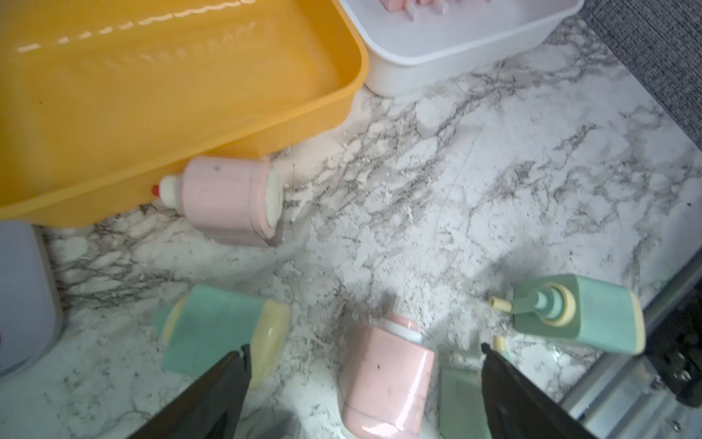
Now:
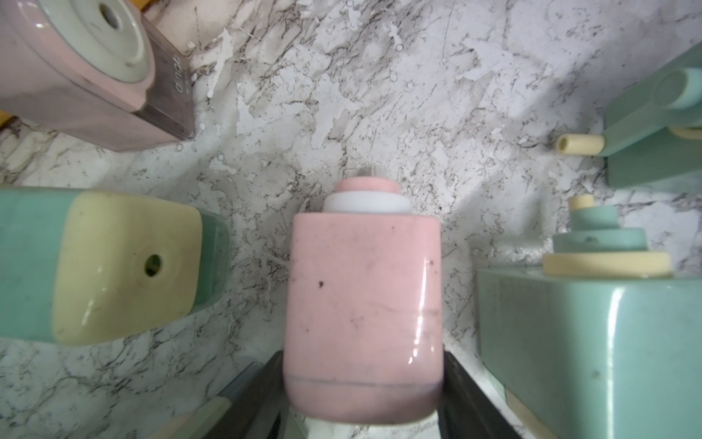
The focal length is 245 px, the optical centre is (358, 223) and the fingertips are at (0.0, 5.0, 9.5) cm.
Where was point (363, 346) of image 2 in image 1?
[390, 404]
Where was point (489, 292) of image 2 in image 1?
[448, 387]
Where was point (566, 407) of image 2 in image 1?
out of view
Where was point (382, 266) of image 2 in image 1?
[406, 367]
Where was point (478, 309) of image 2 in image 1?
[440, 396]
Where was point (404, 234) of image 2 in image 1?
[418, 355]
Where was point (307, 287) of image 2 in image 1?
[371, 366]
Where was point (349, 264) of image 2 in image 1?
[393, 361]
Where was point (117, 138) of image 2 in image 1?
[236, 242]
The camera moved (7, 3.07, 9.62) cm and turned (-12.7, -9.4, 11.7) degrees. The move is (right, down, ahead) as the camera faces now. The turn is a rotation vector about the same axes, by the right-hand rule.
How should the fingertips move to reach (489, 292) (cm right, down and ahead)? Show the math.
Match in image 1: (448, 387)
Lens distortion: small
Corrected for the turn = (448, 387) rotated by (12.7, 9.4, -11.7) degrees = (510, 304)
Disparity in x = 510 - 489 = 21 px
Pixels from centre = 510 - 358 = 152 px
Depth = (focal length · move right - pixels from centre · move ahead) / disparity = (245 · 7 - 152 · 9.62) / 21 = (1715 - 1462.24) / 21 = 252.76 / 21 = 12.0 cm
Right of the camera ≈ 6.4 cm
Down from the camera ≈ 3.2 cm
From the fingertips = (right, down, depth) - fingertips = (6.4, 3.2, 12.0) - (0.0, 5.0, 9.5) = (6.4, -1.8, 2.5) cm
If I closed now, would that point be between the fingertips? no
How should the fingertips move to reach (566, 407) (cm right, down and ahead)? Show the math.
Match in image 1: out of view, so can't triangulate
Depth by eye ≈ 7.8 cm
Right of the camera ≈ 6.6 cm
Down from the camera ≈ 5.5 cm
From the fingertips = (right, down, depth) - fingertips = (6.6, 5.5, 7.8) - (0.0, 5.0, 9.5) = (6.6, 0.5, -1.7) cm
If I closed now, would that point be between the fingertips? no
